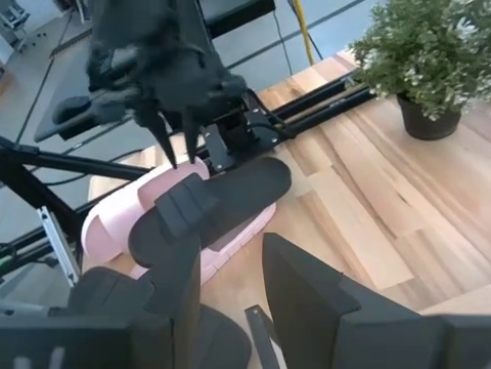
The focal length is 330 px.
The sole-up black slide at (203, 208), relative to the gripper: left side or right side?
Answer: left
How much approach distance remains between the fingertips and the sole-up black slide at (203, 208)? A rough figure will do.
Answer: around 30cm
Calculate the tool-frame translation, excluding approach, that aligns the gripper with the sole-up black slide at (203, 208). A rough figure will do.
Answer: left 1cm, down 12cm
